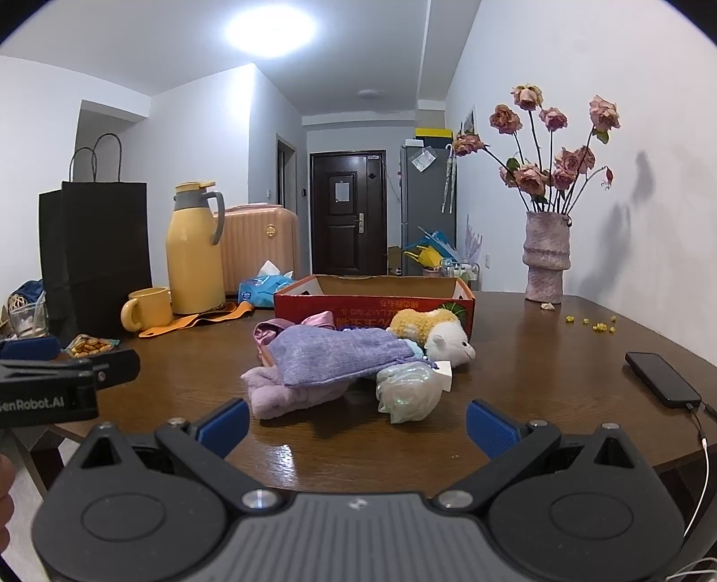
Relative to the camera, the spot at pixel (258, 374) sits at a depth of 32 centimetres.
Relative to the camera, the spot at pixel (545, 283) sits at a depth of 76 centimetres.
Relative to the camera, the spot at pixel (568, 458) sits at a depth of 7 centimetres.
Relative to the camera, the spot at pixel (465, 113) sits at a depth of 232 centimetres.
Relative to the camera, the spot at pixel (104, 293) sits at a depth of 52 centimetres.
